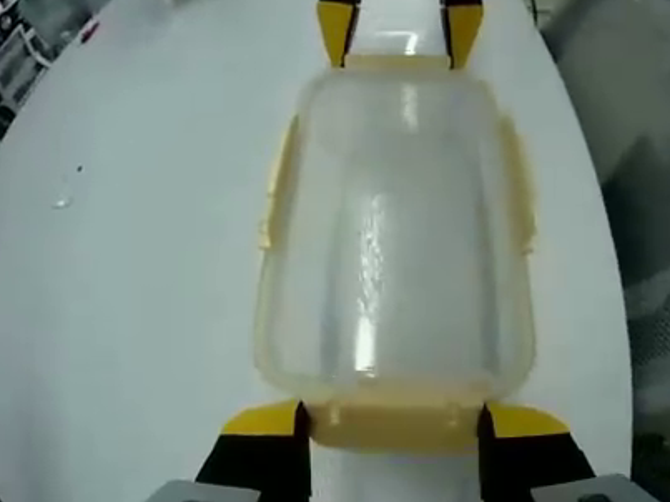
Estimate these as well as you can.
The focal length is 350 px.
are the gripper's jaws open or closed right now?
the jaws are open, with a wide gap between them.

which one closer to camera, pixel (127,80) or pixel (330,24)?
pixel (330,24)

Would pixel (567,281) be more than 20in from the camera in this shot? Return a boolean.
false

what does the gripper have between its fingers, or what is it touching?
it's at the yellow end flap of a clear plastic container.

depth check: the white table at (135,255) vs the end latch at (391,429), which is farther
the white table

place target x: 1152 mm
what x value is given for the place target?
the place target's x value is 1152 mm.

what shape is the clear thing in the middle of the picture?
it's roughly a rectangle with rounded corners.

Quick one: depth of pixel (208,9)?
19.6in

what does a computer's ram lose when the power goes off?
the data stored in it

